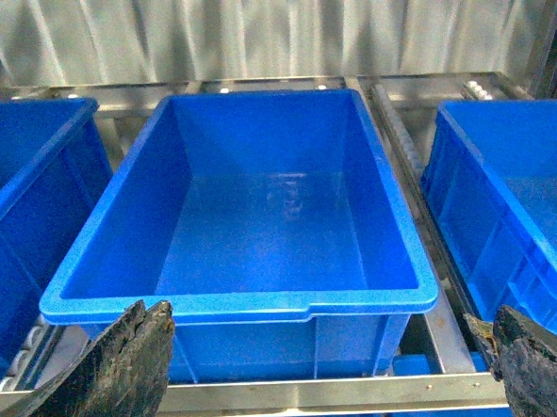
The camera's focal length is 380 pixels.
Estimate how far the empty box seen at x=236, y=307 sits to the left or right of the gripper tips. Approximately 6.3 centimeters left.
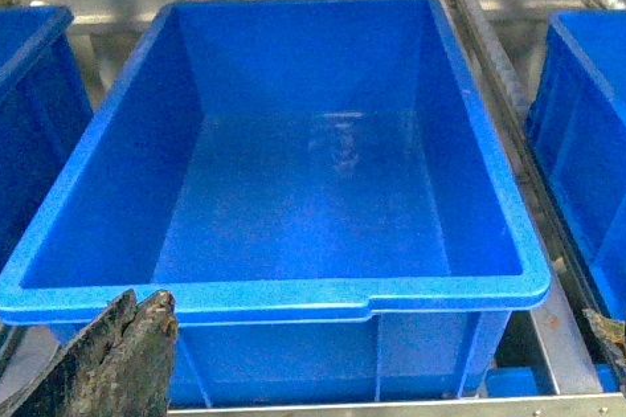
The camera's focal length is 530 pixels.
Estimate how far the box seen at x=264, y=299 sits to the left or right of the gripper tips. Approximately 6.3 centimeters left.
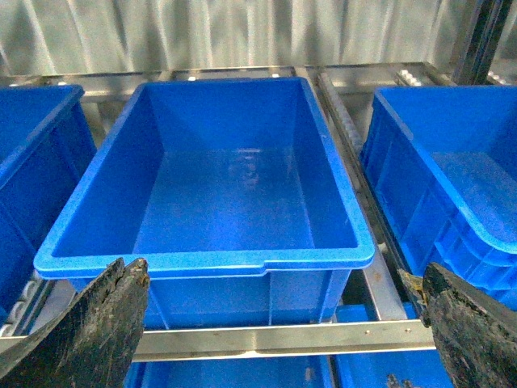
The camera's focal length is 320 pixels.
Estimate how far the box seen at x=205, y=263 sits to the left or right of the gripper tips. Approximately 6.0 centimeters left.
